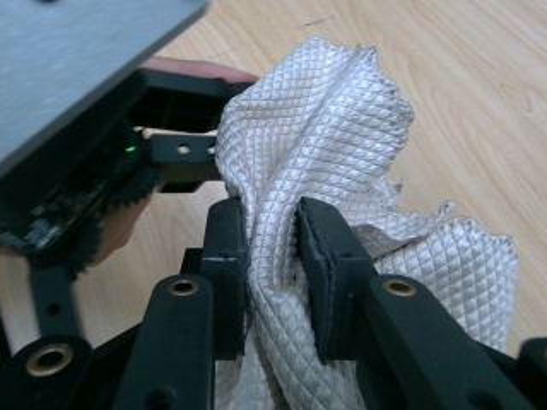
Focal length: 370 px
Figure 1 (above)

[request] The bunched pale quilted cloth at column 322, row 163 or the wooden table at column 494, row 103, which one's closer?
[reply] bunched pale quilted cloth
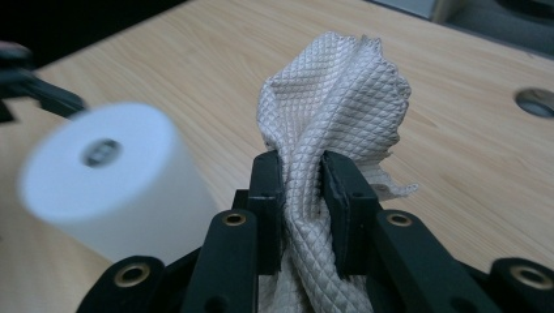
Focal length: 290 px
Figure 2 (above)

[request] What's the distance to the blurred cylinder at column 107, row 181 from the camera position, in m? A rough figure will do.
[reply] 0.14
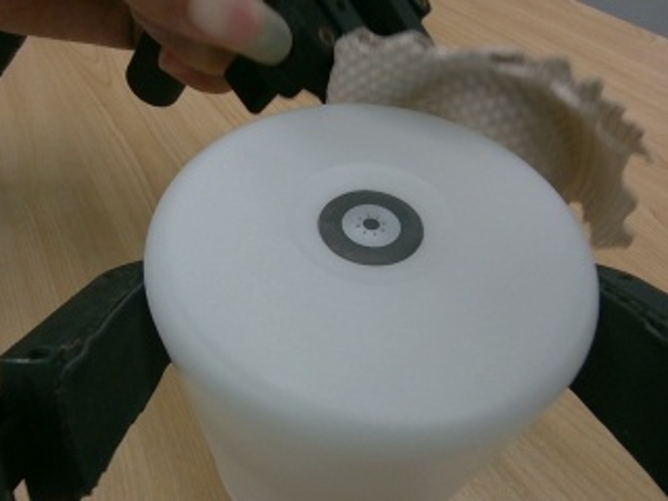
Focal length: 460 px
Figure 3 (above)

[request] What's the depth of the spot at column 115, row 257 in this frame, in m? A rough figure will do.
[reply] 0.23
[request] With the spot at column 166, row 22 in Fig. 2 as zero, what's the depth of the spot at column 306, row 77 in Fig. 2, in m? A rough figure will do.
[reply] -0.39
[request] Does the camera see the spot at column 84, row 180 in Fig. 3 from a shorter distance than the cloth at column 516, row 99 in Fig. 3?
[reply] Nope.
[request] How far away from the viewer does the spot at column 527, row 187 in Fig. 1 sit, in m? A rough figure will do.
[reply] 0.28
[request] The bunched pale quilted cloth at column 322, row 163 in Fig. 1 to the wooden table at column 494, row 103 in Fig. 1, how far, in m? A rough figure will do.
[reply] 0.28
